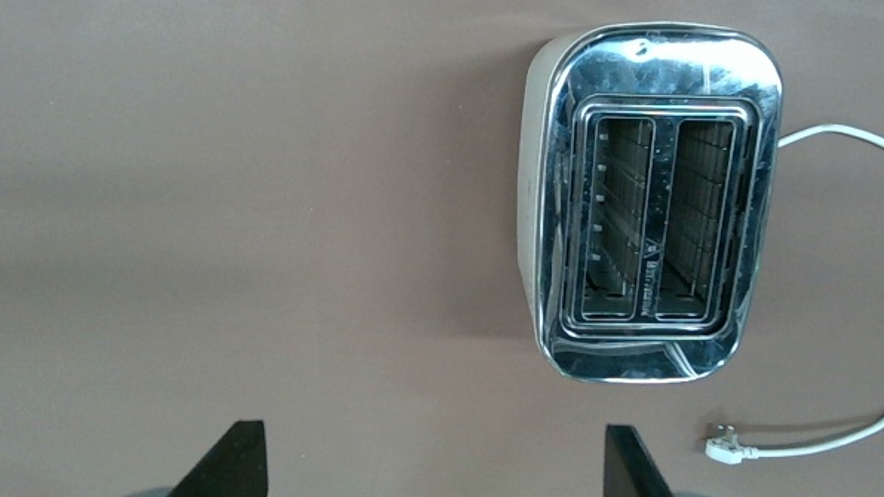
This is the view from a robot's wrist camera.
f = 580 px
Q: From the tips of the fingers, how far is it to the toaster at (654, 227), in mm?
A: roughly 257 millimetres
